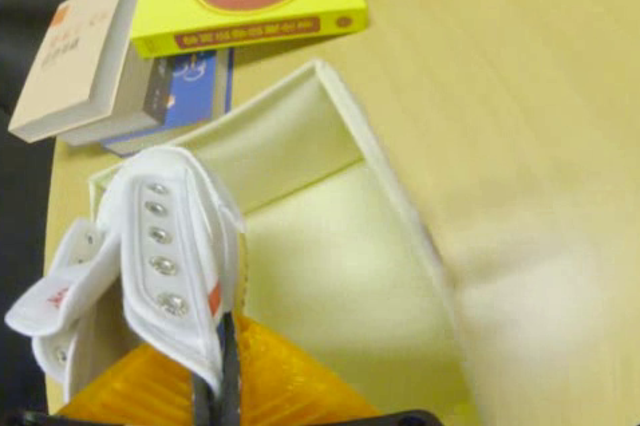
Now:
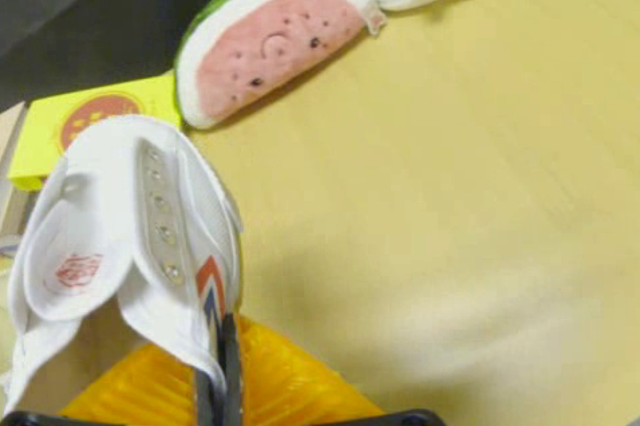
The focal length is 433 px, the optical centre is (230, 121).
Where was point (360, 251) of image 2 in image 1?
[596, 108]
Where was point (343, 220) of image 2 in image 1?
[569, 78]
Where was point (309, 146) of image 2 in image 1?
[507, 9]
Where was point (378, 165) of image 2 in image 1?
[583, 28]
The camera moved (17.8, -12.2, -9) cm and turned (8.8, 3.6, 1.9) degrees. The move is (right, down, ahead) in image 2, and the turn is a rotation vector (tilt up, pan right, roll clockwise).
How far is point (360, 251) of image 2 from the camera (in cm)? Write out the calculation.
In image 1: (596, 108)
Lens distortion: too large to triangulate
Estimated depth ≈ 38.3 cm
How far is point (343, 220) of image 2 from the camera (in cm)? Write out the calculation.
In image 1: (569, 78)
Lens distortion: too large to triangulate
Estimated depth ≈ 41.8 cm
